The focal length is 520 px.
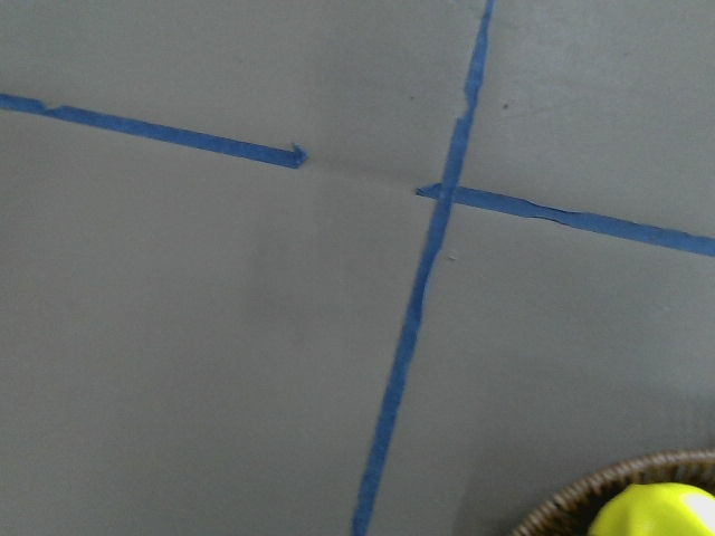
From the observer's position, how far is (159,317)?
31.3cm

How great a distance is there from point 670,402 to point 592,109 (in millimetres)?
166

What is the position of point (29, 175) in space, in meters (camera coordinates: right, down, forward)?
(-0.214, -0.059, 0.336)

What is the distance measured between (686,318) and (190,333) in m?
0.279

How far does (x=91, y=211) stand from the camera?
1.073 feet

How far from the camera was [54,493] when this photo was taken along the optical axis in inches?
12.12

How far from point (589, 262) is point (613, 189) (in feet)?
0.145

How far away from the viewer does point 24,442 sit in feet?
1.030

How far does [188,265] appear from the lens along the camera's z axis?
1.032 feet

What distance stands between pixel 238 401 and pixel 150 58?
22.6cm

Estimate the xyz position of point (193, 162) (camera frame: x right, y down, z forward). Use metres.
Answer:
(-0.103, -0.065, 0.322)

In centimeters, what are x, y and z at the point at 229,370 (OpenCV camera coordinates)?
(-7.6, 6.1, 30.4)

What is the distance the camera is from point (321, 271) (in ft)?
0.997

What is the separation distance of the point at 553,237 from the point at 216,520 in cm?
25.0

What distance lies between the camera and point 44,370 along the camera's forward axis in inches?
12.52

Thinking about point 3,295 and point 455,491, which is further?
point 3,295

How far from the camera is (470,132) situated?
0.303m

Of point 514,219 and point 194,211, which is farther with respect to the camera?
point 194,211

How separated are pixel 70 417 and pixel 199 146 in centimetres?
18.3

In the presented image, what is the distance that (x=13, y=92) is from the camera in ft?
1.131
